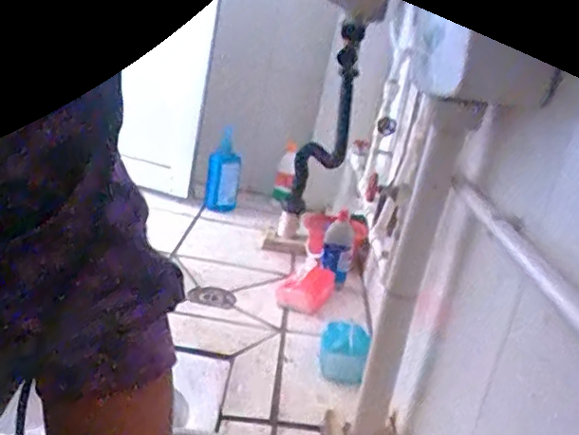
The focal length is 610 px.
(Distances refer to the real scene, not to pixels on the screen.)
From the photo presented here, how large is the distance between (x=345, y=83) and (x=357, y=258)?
1.442 feet

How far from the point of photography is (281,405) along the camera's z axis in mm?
1055

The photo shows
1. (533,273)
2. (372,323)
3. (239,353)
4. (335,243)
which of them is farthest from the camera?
(335,243)

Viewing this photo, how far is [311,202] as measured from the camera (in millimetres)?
1920

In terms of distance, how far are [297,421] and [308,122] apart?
1033mm

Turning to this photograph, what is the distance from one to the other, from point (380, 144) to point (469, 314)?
0.868m

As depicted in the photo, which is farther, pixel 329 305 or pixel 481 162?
pixel 329 305

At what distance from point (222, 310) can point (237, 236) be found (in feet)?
1.555

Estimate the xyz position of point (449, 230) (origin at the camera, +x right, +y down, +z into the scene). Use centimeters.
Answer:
(22.1, 1.8, 84.9)

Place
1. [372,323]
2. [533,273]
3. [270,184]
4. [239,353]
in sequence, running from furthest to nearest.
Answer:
[270,184], [372,323], [239,353], [533,273]

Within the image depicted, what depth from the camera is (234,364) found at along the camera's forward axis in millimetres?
1168

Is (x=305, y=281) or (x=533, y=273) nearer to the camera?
(x=533, y=273)

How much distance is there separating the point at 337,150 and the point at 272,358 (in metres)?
0.630

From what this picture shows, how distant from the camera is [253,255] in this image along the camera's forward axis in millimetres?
1754

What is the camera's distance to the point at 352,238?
1505 millimetres

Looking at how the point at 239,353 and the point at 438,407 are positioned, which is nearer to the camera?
the point at 438,407

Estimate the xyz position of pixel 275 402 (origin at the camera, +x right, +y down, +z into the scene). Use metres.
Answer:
(-0.024, 0.318, 1.058)

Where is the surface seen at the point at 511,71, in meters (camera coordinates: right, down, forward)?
(0.267, -0.176, 0.741)

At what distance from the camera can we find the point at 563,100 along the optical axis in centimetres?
57.3

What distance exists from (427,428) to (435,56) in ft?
1.695

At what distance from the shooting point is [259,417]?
3.351 ft

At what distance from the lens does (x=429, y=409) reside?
2.888ft

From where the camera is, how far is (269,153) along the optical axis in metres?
2.052
